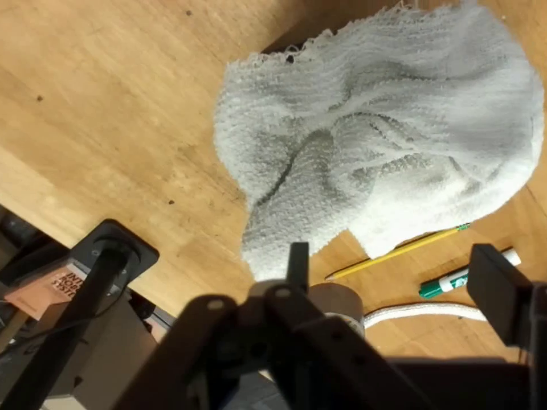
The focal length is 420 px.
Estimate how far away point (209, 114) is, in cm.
39.7
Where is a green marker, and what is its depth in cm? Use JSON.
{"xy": [433, 288], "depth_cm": 50.8}
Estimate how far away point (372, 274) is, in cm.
51.4
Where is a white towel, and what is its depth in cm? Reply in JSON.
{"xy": [379, 123], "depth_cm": 23.3}
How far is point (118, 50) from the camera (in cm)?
36.3
